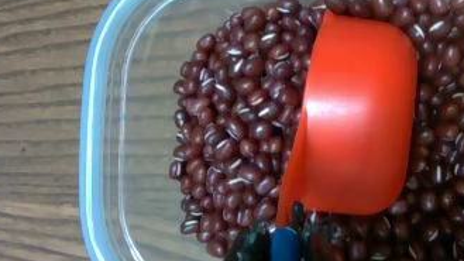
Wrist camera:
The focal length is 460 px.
The orange scoop near 344,178 is how far from the camera, in centimeters?

12.8 cm

If you measured the orange scoop near 344,178 with a tape, what would you get along its longest side, in centimeters?

5.7 cm

check: width of the orange scoop near 344,178 < 1.3 cm? True or false?

false

